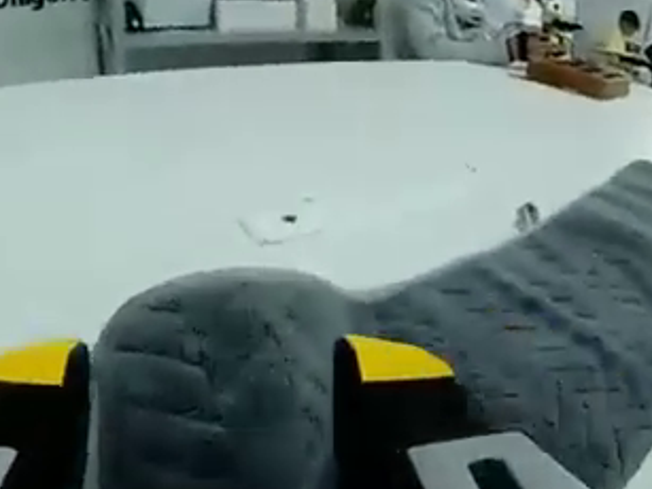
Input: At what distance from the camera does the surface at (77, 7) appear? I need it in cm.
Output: Roughly 182.1 cm from the viewpoint.
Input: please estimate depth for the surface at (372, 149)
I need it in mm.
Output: 595 mm from the camera.
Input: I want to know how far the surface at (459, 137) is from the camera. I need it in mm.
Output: The depth is 694 mm.
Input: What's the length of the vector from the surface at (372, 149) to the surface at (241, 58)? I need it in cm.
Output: Somewhere around 179.4 cm.
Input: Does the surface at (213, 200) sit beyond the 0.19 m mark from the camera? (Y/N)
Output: Y
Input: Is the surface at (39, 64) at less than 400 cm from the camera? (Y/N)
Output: Y
